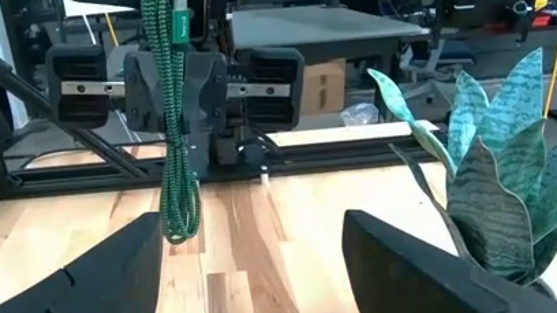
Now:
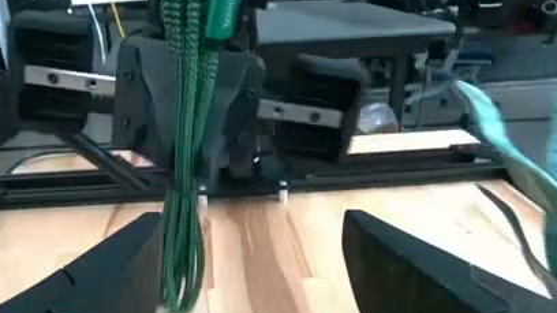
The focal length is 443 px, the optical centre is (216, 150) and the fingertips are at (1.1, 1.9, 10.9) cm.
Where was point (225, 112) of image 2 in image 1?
[198, 93]
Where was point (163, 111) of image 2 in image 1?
[158, 99]
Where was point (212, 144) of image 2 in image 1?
[192, 116]
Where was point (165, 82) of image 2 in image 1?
[156, 79]
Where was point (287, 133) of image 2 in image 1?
[253, 107]
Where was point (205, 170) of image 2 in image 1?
[191, 142]
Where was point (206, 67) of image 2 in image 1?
[176, 62]
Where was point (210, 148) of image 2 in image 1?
[191, 119]
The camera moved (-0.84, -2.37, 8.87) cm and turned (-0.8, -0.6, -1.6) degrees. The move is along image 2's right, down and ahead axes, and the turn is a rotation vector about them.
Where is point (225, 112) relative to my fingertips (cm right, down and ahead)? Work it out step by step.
Same point in image 1: (198, 93)
Lens distortion: small
Without the rotation = (198, 93) rotated by (0.8, 0.6, 1.6) degrees = (204, 86)
Parallax in y = 86 − 112 = -26 px
Pixels from centre = 86 − 150 = -64 px
Depth = (focal length × move down − pixels from centre × move ahead) ÷ parallax = (443 × (-2.37) − (-64) × 8.87) ÷ (-26) = (-1049.91 − (-567.68)) ÷ (-26) = -482.23 ÷ (-26) = 18.5 cm
Right of the camera = (x − centre x) × depth ÷ focal length = (225 − 216) × 18.5 ÷ 443 = 0.4 cm
Down from the camera = (y − centre y) × depth ÷ focal length = (112 − 150) × 18.5 ÷ 443 = -1.6 cm
From the fingertips = (right, down, depth) − fingertips = (0.4, -1.6, 18.5) − (1.1, 1.9, 10.9) = (-0.7, -3.5, 7.6) cm
Between the fingers? no
